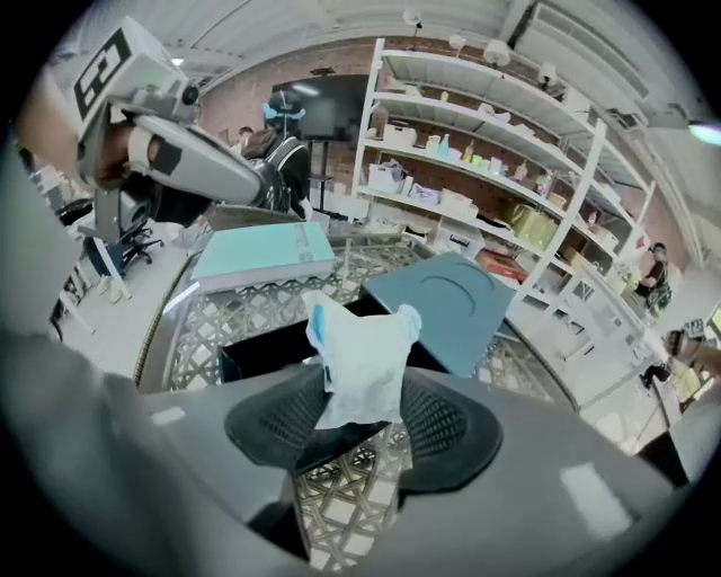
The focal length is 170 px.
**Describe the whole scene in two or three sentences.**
A dark gripper holds a small white, cloth-like item above a table with a geometric lattice pattern, where there are boxes in teal, blue-grey and black. Behind it is a bright workshop-like room with white shelves full of assorted items, a brick wall and a large dark screen. A few people are in the background, and another gripper device with a black-and-white marker is at the upper left.

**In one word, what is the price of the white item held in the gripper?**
Unknown

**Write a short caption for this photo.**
Gripper holding a white item over a table

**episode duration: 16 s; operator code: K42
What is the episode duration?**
16 s

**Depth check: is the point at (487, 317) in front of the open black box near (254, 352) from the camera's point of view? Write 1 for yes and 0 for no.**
0

